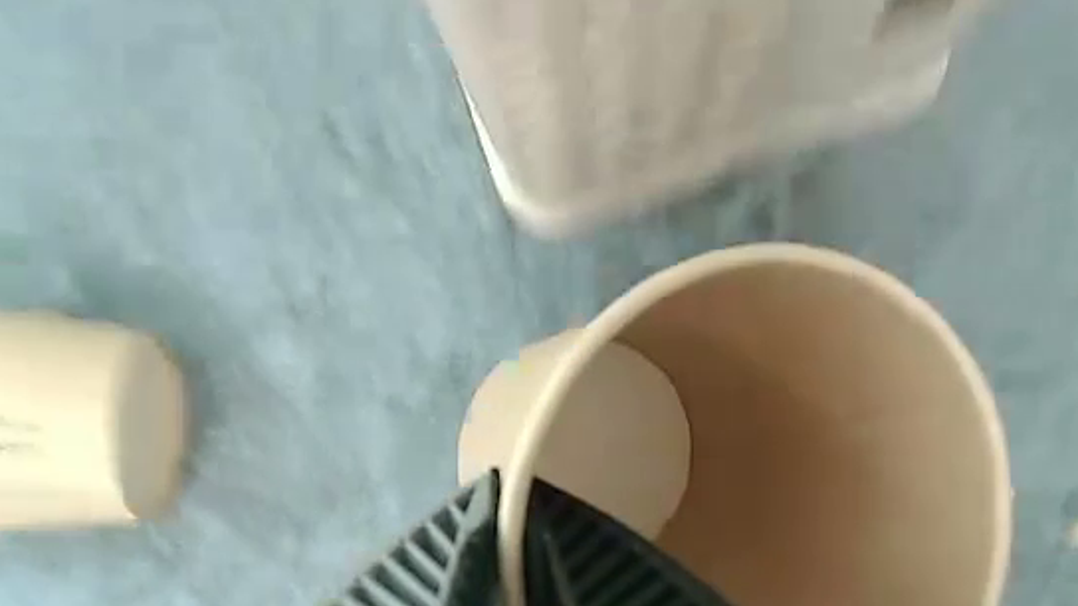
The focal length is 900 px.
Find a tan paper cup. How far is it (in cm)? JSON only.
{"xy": [843, 496], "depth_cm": 17.3}
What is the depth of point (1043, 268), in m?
0.261
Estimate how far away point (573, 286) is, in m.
0.270
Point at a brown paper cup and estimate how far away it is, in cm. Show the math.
Location: (72, 401)
Edge pixels: (75, 319), (75, 523)
Span in pixels = 523 - 319 = 204 px
True span ≈ 5.7 cm
Depth = focal length × true span / span in pixels = 900 × 5.7 / 204 = 25.1 cm
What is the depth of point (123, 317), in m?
0.280
